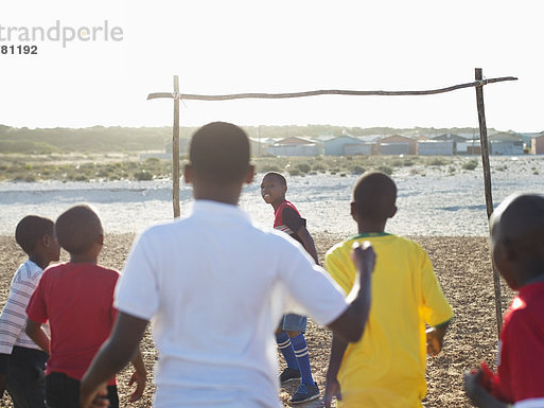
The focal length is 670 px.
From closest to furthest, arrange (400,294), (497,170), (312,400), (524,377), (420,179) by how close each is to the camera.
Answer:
(524,377)
(400,294)
(312,400)
(420,179)
(497,170)

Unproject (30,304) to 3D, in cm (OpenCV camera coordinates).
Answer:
(-120, 50, 336)

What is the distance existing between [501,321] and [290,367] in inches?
78.2

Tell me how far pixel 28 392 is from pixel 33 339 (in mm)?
620

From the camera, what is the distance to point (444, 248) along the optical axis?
1389 cm

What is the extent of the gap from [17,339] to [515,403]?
292cm

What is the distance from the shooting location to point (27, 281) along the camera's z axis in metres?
3.87

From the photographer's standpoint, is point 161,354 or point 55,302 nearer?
point 161,354

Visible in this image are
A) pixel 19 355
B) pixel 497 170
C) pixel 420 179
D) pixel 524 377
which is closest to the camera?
pixel 524 377

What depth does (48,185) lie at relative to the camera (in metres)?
38.6

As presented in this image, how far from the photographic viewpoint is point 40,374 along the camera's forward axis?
3931mm

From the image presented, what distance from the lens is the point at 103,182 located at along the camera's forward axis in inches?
1561

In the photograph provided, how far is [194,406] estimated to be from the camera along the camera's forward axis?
7.14ft

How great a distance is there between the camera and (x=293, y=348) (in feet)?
19.3

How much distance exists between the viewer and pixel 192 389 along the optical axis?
2193 millimetres

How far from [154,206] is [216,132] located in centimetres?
2465

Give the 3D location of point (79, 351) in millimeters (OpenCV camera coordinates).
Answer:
(-914, 698, 3212)

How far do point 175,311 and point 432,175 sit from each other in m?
38.1

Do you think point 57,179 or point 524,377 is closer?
point 524,377

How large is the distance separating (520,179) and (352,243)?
1331 inches

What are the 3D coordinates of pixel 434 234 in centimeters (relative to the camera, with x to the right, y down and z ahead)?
(409, 77, 1691)

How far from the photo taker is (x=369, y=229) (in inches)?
134

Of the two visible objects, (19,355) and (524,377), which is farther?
(19,355)
